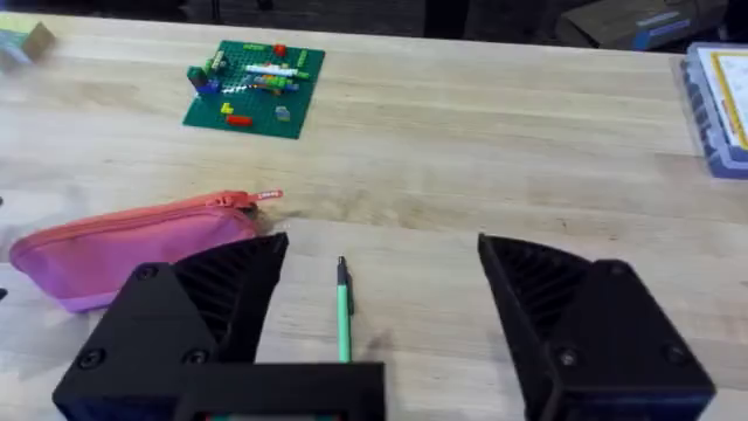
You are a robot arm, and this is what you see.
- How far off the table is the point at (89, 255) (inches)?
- about 3.0 inches
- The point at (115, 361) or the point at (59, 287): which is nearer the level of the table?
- the point at (59, 287)
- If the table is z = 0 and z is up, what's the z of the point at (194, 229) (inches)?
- about 3.0 inches
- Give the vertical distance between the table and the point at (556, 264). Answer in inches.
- about 13.4 inches
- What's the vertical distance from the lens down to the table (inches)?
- about 17.9 inches
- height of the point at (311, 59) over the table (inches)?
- about 0.0 inches
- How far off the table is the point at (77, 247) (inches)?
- about 3.4 inches
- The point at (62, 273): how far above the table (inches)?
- about 2.5 inches
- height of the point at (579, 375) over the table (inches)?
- about 14.4 inches
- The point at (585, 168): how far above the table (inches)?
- about 0.0 inches
